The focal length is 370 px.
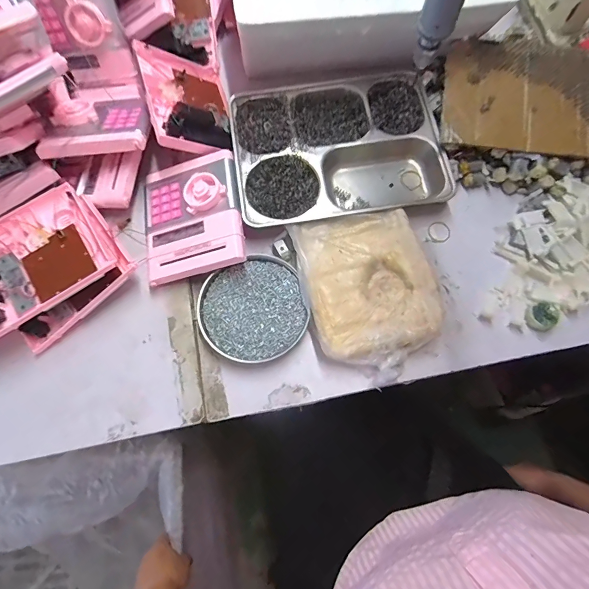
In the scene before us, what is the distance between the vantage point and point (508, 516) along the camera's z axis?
302mm

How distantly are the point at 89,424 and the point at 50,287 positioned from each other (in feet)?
0.55

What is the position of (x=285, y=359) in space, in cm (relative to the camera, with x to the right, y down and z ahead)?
(-1.2, 8.2, 46.3)

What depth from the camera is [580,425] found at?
0.99m

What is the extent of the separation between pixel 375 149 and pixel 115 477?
688 mm

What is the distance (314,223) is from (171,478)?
49.9cm

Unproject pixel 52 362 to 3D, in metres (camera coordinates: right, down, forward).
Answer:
(-0.304, 0.086, 0.459)

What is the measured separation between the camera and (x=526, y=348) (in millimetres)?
457

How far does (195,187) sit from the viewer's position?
467 mm

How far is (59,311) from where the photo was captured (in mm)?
458

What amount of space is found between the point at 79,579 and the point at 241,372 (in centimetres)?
90.4

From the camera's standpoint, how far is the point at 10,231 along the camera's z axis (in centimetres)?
44.5

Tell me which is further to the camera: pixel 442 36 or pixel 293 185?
pixel 293 185

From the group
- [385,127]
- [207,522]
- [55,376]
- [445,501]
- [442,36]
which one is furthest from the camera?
[207,522]

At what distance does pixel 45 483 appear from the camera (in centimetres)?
62.2

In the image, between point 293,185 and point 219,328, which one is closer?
point 219,328

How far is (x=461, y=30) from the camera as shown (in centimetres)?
52.0

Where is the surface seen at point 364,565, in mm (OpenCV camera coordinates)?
(72, 281, 380)

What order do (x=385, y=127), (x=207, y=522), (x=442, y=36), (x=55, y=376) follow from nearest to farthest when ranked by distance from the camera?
(x=442, y=36), (x=55, y=376), (x=385, y=127), (x=207, y=522)

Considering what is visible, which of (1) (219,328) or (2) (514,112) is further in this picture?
(2) (514,112)

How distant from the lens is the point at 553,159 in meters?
0.49

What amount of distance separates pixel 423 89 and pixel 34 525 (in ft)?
3.19

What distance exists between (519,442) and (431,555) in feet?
3.24
